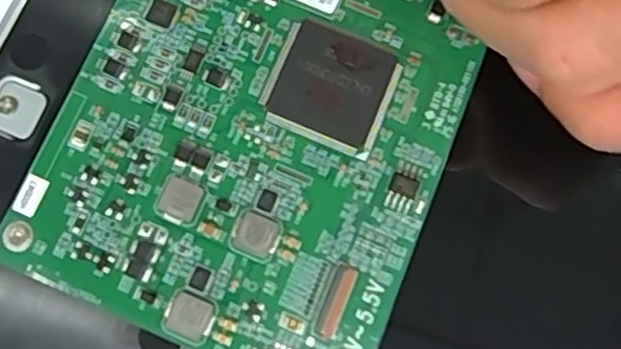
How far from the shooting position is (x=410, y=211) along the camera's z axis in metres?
0.127

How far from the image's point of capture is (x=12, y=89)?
130mm

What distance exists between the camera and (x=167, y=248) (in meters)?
0.121

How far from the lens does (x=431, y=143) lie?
0.131 meters

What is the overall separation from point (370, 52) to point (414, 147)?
0.020 metres

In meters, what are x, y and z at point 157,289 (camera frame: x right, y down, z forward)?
(-0.027, 0.020, 0.120)

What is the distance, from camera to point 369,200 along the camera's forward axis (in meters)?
0.127

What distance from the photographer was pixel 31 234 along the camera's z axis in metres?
0.119

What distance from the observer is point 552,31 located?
0.104 m

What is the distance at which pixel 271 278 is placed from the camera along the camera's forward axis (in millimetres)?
122

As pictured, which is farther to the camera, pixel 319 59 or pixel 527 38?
pixel 319 59

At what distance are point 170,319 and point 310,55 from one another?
5.5cm

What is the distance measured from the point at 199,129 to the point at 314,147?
0.022 metres

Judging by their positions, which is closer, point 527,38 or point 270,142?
point 527,38

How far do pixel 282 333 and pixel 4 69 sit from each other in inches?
2.92

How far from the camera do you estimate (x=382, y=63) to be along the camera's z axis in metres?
0.132

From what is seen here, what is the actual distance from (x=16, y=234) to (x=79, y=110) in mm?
25

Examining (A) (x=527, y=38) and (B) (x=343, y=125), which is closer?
(A) (x=527, y=38)

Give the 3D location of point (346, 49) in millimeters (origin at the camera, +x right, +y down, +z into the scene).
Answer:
(7, -24, 131)

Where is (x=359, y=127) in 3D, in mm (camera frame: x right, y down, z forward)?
(9, -9, 129)

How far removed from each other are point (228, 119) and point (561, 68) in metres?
0.058
